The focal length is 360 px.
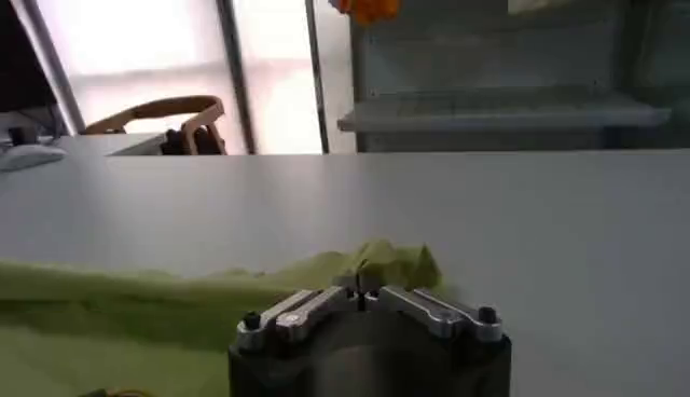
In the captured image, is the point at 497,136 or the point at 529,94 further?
the point at 497,136

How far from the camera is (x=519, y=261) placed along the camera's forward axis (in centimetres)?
30.3

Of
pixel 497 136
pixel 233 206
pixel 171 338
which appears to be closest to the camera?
pixel 171 338

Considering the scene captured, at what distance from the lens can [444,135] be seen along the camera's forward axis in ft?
4.729

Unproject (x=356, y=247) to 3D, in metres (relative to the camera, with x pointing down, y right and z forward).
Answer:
(0.040, 0.007, 0.344)

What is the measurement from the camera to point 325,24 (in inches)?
61.66

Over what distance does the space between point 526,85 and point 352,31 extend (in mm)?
696

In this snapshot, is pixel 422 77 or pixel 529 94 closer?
pixel 529 94

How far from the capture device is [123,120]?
1.782 m

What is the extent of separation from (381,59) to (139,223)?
1.209 metres

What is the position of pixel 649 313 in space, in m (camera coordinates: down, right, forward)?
(0.073, 0.203, 0.239)

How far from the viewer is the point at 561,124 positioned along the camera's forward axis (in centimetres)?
97.8

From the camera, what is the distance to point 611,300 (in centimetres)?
25.2

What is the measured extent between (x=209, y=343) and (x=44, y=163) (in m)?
0.785

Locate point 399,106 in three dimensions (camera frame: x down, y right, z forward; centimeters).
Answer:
(-34.5, 17.5, 124.5)

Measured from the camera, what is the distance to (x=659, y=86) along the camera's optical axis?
114.1cm

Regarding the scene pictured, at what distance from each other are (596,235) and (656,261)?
4.9 cm

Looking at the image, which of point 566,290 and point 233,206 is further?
point 233,206

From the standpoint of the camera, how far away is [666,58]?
1.130 metres

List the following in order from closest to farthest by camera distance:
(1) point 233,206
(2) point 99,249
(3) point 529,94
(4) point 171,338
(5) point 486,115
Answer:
(4) point 171,338 → (2) point 99,249 → (1) point 233,206 → (5) point 486,115 → (3) point 529,94

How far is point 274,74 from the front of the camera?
5.868 feet

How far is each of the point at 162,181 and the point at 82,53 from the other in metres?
2.137

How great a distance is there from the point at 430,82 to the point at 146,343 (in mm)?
1366
